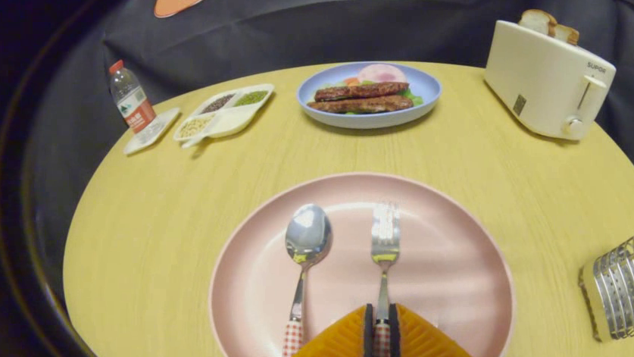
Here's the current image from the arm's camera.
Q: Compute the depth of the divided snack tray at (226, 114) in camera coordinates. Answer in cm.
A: Roughly 35.8cm from the viewpoint.
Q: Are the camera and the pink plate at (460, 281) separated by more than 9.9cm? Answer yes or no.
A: yes
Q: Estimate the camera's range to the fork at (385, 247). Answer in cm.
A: 16.4cm, roughly.
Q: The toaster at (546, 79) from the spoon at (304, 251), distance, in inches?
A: 13.3in or so.
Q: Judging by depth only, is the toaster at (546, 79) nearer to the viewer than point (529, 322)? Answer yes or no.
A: no
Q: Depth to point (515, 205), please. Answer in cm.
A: 16.9cm, roughly.
